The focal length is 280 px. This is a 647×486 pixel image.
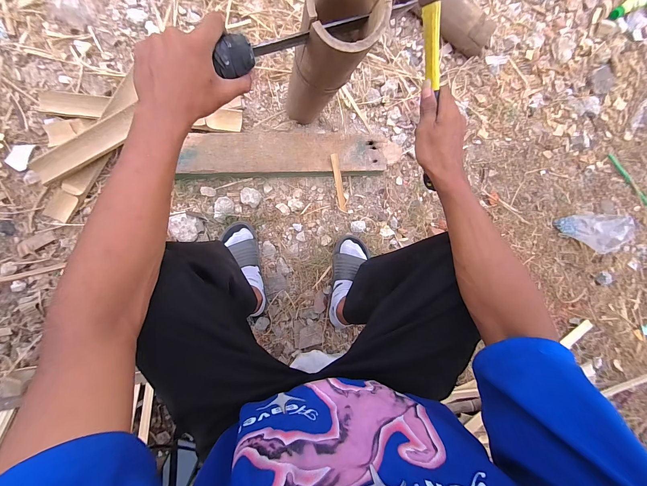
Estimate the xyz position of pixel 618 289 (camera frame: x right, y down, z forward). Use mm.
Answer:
(977, 154, 936)

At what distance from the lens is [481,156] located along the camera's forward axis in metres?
0.90

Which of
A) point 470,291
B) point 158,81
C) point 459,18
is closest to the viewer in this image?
point 158,81

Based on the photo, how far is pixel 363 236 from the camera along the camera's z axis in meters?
0.82

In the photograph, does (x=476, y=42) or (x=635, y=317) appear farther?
(x=635, y=317)

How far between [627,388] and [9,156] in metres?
1.97

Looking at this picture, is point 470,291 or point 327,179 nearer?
point 470,291

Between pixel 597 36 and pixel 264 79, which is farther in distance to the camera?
pixel 597 36

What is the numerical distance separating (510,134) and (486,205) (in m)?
0.26

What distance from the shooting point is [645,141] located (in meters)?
0.97

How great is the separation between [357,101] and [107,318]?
0.83m

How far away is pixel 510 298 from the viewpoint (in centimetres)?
32.8

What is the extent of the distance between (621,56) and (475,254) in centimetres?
123.8

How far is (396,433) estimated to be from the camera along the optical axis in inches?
11.29

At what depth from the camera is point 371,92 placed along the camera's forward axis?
0.85 m

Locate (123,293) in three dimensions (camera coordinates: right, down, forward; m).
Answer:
(-0.180, 0.046, 0.255)

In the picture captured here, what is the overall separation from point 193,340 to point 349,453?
0.755ft

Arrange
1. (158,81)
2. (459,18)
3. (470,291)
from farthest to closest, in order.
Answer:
1. (459,18)
2. (470,291)
3. (158,81)

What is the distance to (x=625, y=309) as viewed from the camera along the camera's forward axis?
93.8 centimetres

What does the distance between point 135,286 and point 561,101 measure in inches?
50.56

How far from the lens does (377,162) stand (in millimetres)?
813

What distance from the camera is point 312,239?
821 mm

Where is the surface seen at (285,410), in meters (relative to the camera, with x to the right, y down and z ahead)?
(-0.043, 0.189, 0.318)
